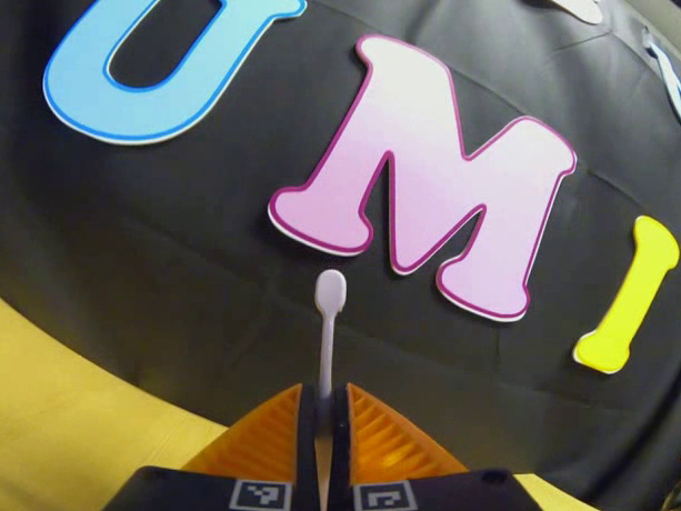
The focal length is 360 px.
sensor-to-pixel (91, 10) distance: 28 centimeters
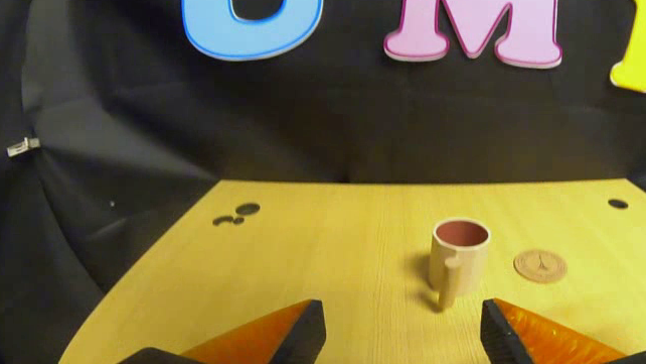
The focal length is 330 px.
sensor-to-pixel (589, 222) distance: 48 centimeters
